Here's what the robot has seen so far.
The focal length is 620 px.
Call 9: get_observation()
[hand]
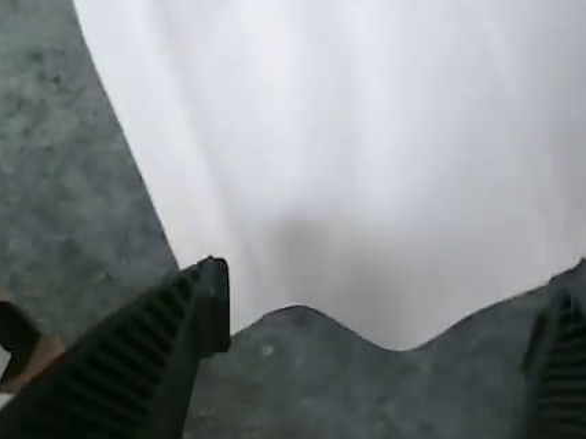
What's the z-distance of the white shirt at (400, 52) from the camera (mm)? Roughly 134 millimeters
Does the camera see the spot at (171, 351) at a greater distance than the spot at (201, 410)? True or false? False
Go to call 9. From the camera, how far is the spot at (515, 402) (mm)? Roughly 181 millimeters
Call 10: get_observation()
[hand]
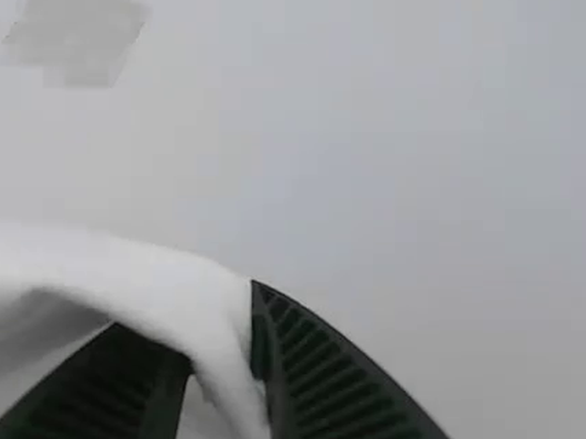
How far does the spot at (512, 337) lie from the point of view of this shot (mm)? Roughly 410 millimeters
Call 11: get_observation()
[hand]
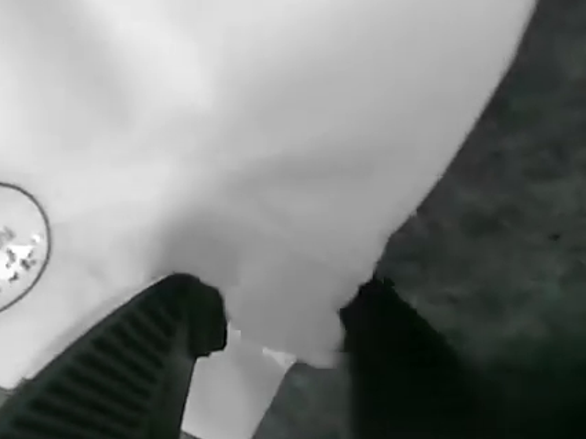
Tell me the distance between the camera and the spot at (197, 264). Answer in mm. Roughly 120 millimeters
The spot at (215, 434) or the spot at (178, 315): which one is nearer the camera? The spot at (178, 315)
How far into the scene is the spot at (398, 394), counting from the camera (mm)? Roughly 93 millimeters
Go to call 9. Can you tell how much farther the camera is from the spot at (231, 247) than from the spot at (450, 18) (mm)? Roughly 21 millimeters
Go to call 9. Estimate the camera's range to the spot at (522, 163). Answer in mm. Roughly 148 millimeters
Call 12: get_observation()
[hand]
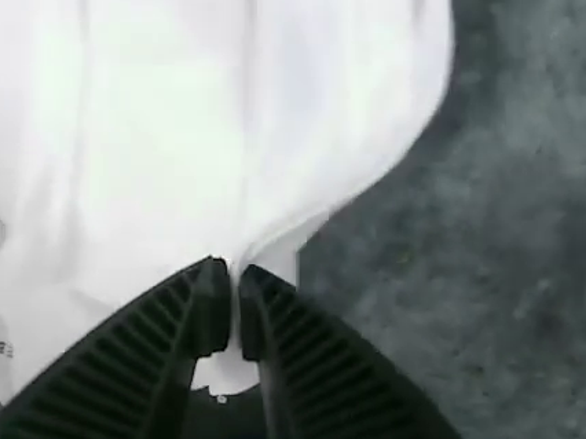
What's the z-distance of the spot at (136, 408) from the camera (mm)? Roughly 91 millimeters
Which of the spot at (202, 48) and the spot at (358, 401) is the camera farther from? The spot at (202, 48)
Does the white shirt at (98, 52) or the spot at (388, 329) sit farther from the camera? The spot at (388, 329)
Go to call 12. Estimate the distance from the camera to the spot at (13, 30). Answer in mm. Roughly 158 millimeters
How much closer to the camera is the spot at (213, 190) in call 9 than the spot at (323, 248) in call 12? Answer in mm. 47 millimeters
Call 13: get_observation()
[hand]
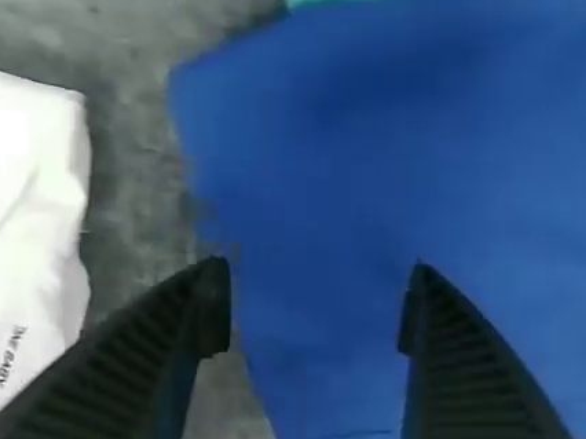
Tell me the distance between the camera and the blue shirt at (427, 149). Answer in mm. Roughly 193 millimeters
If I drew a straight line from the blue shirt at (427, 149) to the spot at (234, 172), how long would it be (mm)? Roughly 60 millimeters
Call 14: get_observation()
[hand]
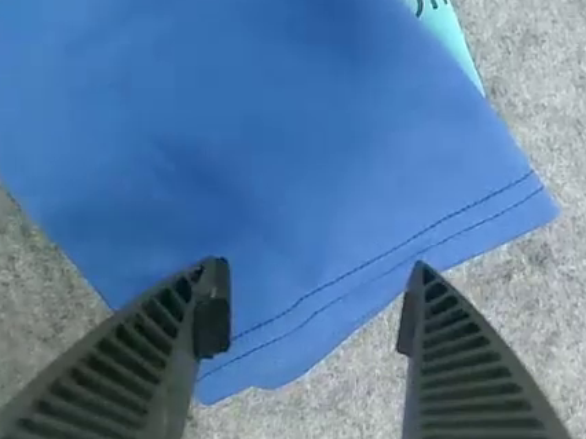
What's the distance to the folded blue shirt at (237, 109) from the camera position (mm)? Roughly 205 millimeters
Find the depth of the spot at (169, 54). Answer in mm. Roughly 199 millimeters
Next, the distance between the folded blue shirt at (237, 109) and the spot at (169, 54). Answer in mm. Roughly 28 millimeters
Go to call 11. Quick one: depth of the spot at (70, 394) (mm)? Roughly 92 millimeters
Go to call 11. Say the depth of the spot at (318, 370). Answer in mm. Roughly 129 millimeters
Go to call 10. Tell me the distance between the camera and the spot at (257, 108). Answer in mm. Roughly 354 millimeters
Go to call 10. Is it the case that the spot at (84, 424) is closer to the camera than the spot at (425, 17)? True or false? True
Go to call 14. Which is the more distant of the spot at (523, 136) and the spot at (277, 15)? The spot at (523, 136)
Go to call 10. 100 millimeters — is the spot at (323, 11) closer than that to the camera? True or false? False
